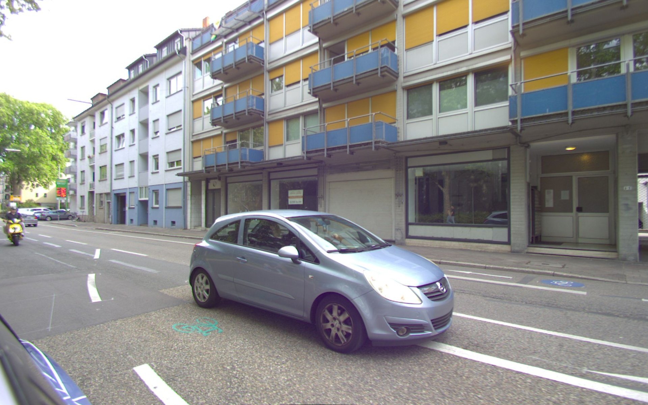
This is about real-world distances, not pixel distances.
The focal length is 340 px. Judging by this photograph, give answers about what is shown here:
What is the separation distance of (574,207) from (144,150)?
29545 millimetres

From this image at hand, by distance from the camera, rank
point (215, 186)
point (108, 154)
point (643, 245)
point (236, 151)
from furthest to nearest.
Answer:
point (108, 154), point (215, 186), point (236, 151), point (643, 245)

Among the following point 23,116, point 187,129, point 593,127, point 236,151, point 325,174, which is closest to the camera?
point 593,127

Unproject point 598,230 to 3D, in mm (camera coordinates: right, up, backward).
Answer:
(9227, -921, -11108)

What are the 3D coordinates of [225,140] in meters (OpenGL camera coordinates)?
(-5.77, 3.65, -20.87)

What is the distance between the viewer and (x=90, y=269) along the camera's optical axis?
8527 mm

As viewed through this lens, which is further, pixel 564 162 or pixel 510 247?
pixel 564 162

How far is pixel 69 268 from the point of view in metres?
8.66

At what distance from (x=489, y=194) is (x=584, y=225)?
12.1 meters

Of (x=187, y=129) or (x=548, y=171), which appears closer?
(x=548, y=171)

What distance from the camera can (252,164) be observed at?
17419 mm

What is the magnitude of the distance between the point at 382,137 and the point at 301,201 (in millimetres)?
5880

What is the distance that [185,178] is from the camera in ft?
77.9

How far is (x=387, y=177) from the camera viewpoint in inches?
530

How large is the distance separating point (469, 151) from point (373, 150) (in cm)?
340

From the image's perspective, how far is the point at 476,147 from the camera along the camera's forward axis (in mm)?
11305

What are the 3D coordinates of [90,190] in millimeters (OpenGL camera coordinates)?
(-26321, 1188, -38746)

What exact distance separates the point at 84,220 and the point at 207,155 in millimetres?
28041

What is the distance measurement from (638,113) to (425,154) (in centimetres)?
576

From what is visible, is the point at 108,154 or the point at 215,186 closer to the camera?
the point at 215,186

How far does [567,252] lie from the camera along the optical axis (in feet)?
32.3

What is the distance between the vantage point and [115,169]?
33.1m

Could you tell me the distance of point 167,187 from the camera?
25552 mm
